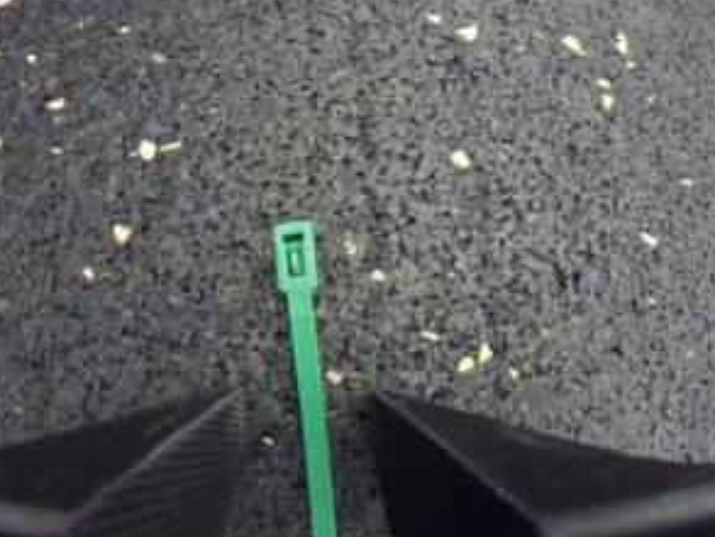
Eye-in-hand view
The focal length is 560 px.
(1) Estimate depth: the spot at (x=606, y=64). Reply in plain English.
Solution: Approximately 143 millimetres.
(2) The spot at (x=391, y=369) is how far from the spot at (x=125, y=218)? Reply in plain English.
Solution: Just about 71 millimetres.
(3) how far apart the spot at (x=255, y=513) and the spot at (x=79, y=264)
Reply in plain English.
Solution: Approximately 71 millimetres.
(4) What is the Euclidean distance between the spot at (x=606, y=64) and the spot at (x=32, y=198)? Reply in plain English.
Solution: Around 162 millimetres, point to point.
(5) how about the spot at (x=391, y=369), is it farther than 300 millimetres from the camera
Yes or no?
Solution: no
